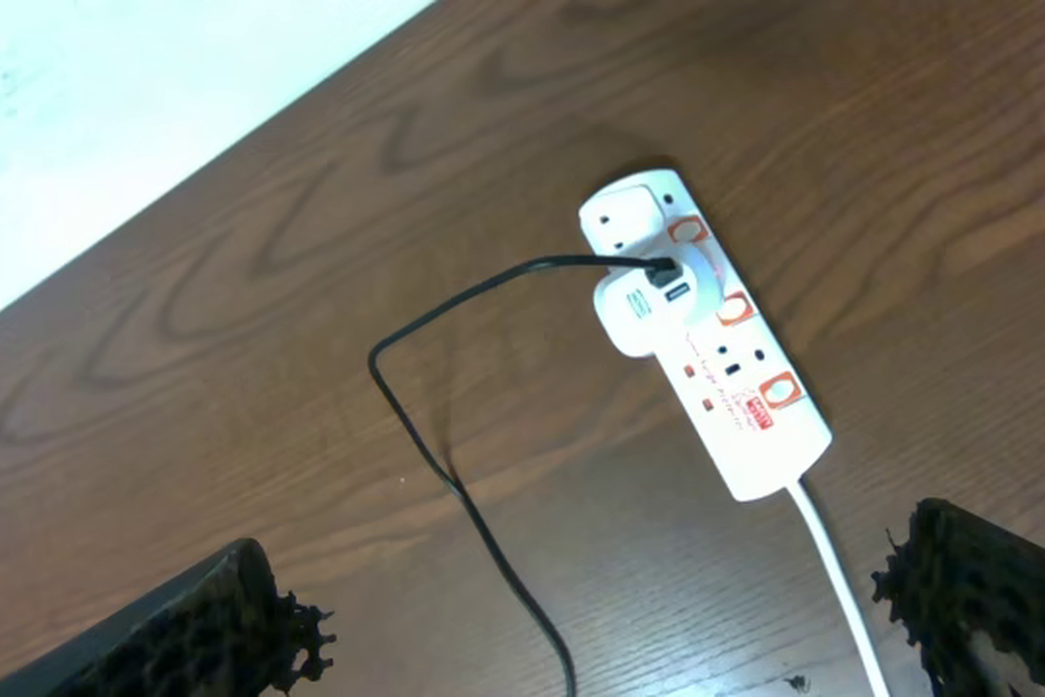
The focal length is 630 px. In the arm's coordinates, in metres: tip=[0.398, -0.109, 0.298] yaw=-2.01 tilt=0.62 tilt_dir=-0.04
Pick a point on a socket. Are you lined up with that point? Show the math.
Socket: pixel (720, 359)
Going straight down, the gripper lands at: (705, 467)
Gap right in the image ≈ 0.012 m
Gap up in the image ≈ 0.064 m
Image right, in the arm's axes = (cos(yaw), sin(yaw)) = (cos(-2.01), sin(-2.01)) = (-0.425, -0.905)
Image up, in the arm's axes = (-sin(yaw), cos(yaw)) = (0.905, -0.425)
Move = gap right · image right + gap up · image up = 0.012 · (-0.425, -0.905) + 0.064 · (0.905, -0.425) = (0.053, -0.038) m
Goal = tip + move = (0.398, -0.109) + (0.053, -0.038) = (0.451, -0.147) m
Length of the move = √(0.053² + (-0.038)²) = 0.065 m
Lined up (within 0.02 m)? 0.065 ≥ 0.02, so no
